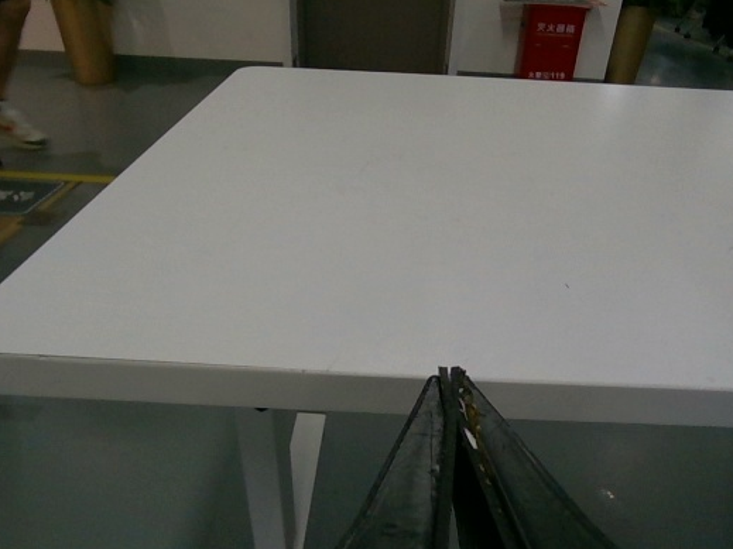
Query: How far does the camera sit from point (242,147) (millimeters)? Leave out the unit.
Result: 529
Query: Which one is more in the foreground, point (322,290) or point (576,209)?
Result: point (322,290)
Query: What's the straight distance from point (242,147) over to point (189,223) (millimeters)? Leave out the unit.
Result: 161
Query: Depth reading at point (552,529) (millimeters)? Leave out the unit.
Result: 64
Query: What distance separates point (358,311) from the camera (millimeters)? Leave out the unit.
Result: 306
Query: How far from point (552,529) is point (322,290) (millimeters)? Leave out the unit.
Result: 264
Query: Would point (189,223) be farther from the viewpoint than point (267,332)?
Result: yes
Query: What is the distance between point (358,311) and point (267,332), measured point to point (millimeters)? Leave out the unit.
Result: 50
